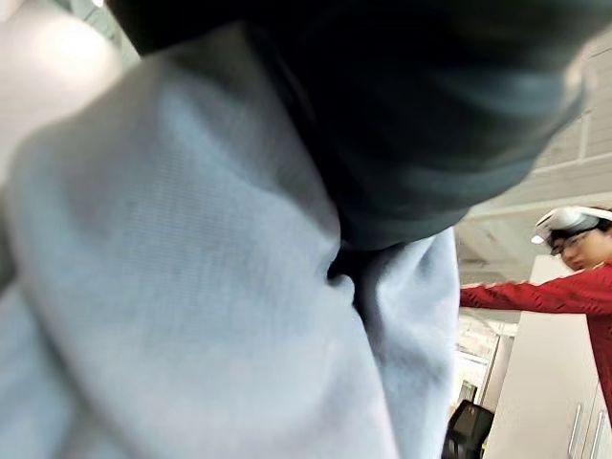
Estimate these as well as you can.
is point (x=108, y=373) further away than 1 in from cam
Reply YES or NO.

YES

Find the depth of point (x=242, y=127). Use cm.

6.6

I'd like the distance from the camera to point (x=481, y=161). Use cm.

6.8

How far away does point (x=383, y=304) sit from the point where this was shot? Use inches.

3.1

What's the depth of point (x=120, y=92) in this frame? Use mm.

63

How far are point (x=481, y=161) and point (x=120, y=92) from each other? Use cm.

8.0

